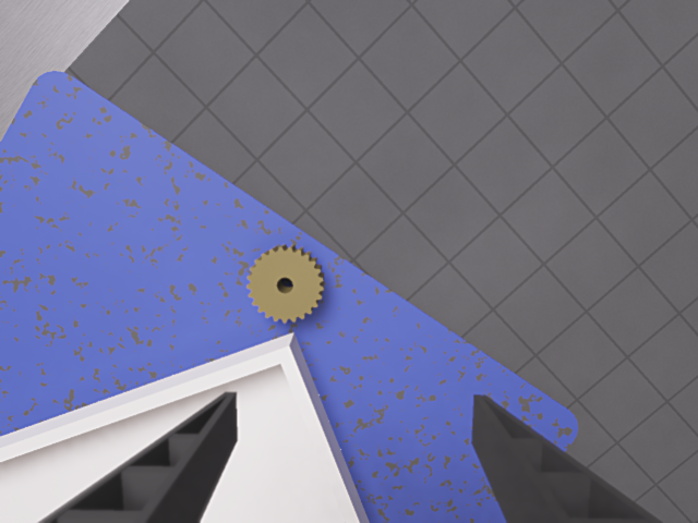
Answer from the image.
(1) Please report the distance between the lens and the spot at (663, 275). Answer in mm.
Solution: Roughly 195 mm
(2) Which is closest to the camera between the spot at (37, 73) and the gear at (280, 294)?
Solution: The gear at (280, 294)
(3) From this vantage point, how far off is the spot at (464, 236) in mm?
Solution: Roughly 192 mm
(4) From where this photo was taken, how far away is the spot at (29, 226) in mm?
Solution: Roughly 188 mm
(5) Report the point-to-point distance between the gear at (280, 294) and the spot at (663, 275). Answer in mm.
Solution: Roughly 169 mm
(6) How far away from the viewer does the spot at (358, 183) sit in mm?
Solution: Roughly 188 mm
